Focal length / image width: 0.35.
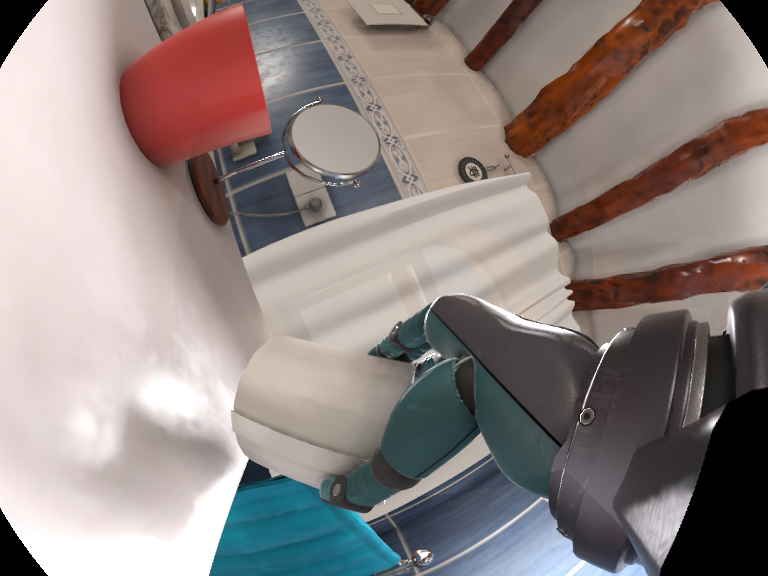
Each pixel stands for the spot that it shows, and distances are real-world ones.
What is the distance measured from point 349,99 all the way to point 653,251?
1.119m

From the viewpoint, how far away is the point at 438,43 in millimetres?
778

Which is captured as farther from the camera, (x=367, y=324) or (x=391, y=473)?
(x=367, y=324)

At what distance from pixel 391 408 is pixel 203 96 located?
27.2 cm

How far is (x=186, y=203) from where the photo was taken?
258 mm

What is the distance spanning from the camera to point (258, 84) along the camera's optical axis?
6.38 inches

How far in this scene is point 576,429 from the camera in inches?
1.45

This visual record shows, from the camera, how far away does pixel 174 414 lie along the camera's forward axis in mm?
115

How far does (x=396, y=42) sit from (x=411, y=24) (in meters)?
0.105

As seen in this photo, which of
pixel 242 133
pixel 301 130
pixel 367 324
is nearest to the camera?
pixel 242 133

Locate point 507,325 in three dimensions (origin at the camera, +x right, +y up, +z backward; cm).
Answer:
(3.9, -1.2, -7.7)

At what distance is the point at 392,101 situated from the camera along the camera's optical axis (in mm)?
707

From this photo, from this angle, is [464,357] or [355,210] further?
[355,210]

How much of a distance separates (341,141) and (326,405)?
43.0cm

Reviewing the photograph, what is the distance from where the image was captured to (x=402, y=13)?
2.184ft

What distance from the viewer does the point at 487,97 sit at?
0.807 metres

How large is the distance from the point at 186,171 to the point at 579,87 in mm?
1008

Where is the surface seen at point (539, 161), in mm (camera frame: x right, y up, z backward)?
(600, 488, -827)

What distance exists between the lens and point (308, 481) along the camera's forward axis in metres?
0.127

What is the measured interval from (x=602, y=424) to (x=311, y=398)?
0.424ft

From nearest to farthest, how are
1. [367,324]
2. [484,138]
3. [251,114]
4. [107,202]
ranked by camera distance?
[107,202] < [251,114] < [484,138] < [367,324]

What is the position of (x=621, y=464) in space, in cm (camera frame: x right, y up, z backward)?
(3.7, -2.8, -2.3)

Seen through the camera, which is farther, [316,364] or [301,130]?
[301,130]
